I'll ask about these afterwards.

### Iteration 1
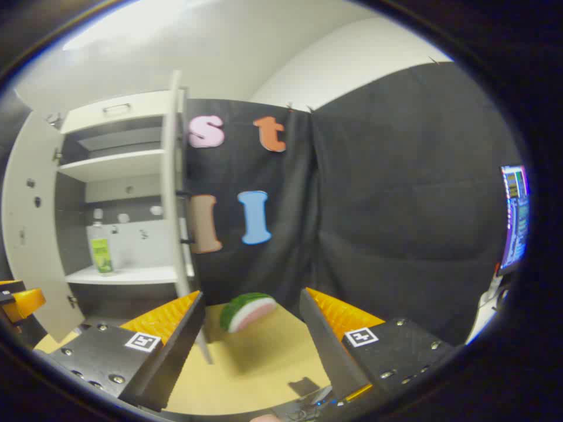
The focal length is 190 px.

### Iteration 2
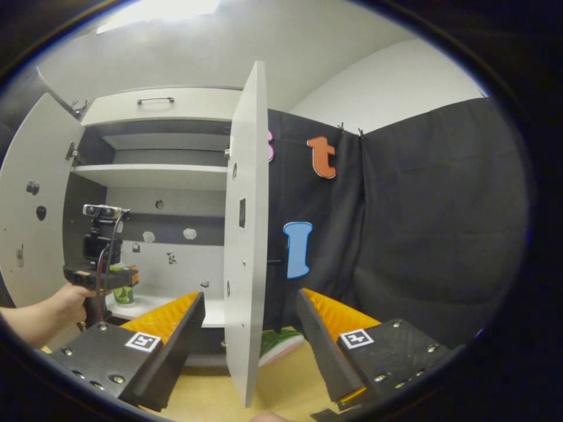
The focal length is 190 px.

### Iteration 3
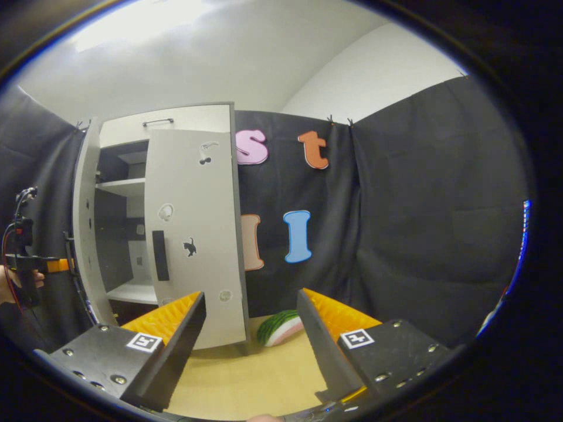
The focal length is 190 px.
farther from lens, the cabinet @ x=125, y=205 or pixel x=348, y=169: pixel x=348, y=169
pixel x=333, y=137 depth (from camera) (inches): 45.1
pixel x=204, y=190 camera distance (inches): 19.0
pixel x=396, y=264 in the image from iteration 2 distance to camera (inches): 32.3
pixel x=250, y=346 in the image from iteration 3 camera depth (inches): 25.5
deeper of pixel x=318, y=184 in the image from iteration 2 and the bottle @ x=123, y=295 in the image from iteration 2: pixel x=318, y=184 in the image from iteration 2
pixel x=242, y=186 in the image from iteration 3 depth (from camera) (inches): 35.4
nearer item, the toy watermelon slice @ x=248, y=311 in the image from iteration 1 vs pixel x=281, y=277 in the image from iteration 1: toy watermelon slice @ x=248, y=311 in the image from iteration 1
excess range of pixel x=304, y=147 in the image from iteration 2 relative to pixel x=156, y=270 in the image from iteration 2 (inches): 16.0
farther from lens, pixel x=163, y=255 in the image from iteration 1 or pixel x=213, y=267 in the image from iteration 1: pixel x=213, y=267 in the image from iteration 1
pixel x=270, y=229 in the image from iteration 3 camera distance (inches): 37.1
